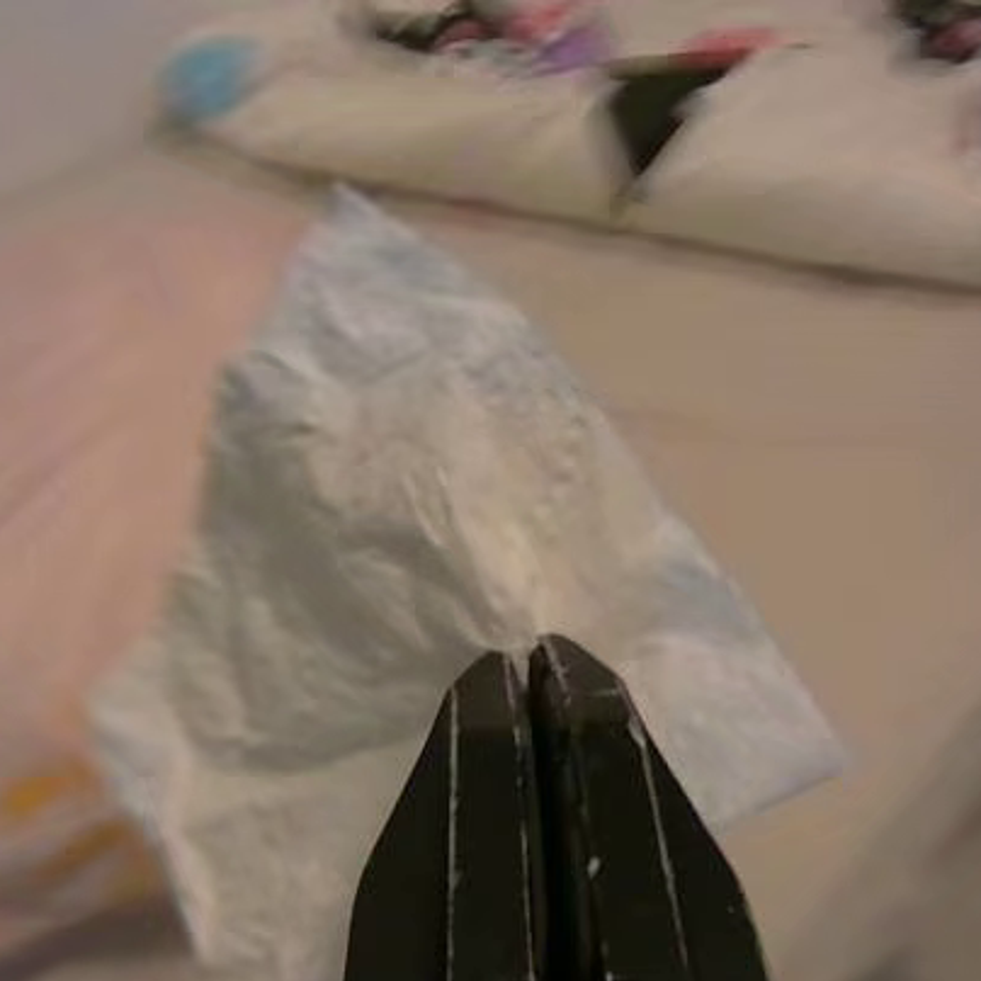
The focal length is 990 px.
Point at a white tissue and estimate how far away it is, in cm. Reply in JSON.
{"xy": [423, 503], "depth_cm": 12.7}
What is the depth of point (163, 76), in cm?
93.5
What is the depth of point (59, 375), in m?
0.390
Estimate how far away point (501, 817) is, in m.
0.078
